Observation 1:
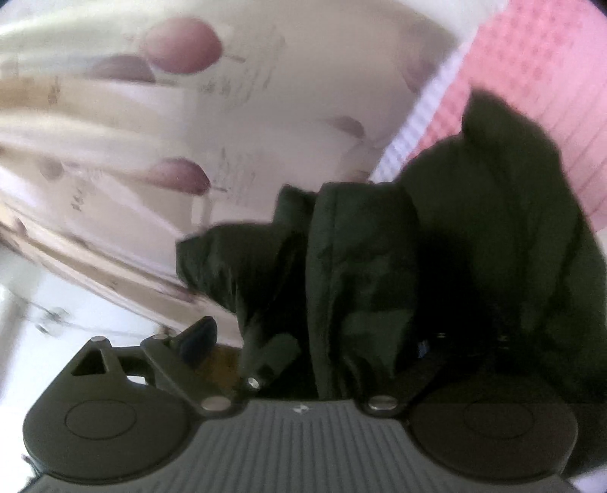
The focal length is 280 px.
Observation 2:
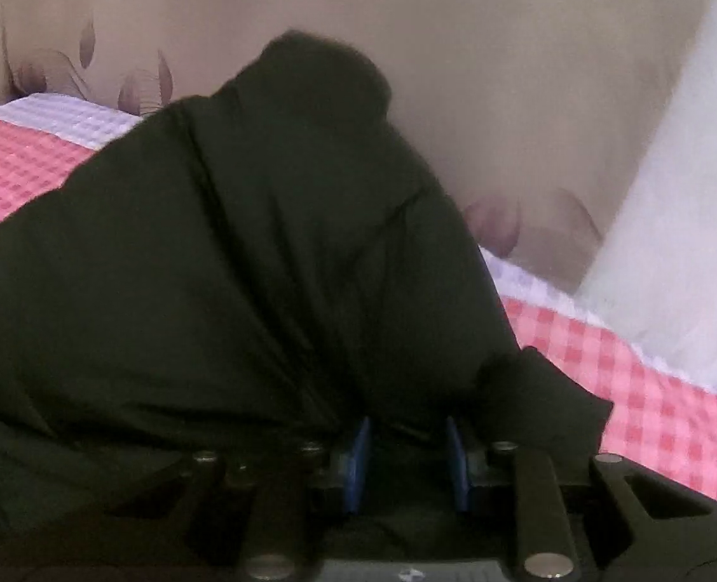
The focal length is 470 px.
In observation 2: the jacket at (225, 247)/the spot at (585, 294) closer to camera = jacket at (225, 247)
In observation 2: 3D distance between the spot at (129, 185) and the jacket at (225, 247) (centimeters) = 4.8
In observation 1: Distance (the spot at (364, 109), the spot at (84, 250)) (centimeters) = 101.8
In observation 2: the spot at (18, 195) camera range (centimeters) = 38.1
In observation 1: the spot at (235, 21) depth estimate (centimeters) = 27.4
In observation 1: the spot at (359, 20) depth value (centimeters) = 27.6
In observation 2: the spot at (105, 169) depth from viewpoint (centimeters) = 16.7
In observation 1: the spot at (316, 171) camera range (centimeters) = 51.9
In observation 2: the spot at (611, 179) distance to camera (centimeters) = 31.5
